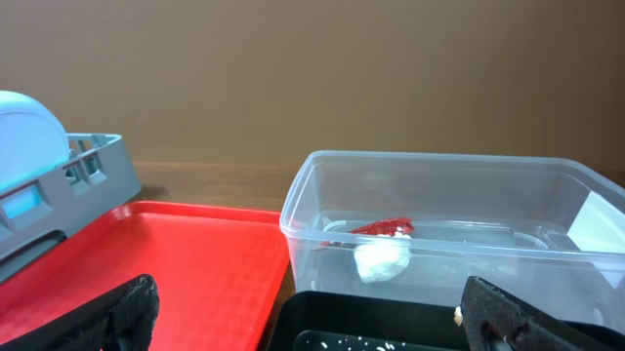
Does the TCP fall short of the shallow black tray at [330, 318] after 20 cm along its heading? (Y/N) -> N.
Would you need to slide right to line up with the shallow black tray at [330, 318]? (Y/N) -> Y.
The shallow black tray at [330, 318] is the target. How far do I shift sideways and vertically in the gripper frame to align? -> Right by 1.8 cm, then down by 16.7 cm.
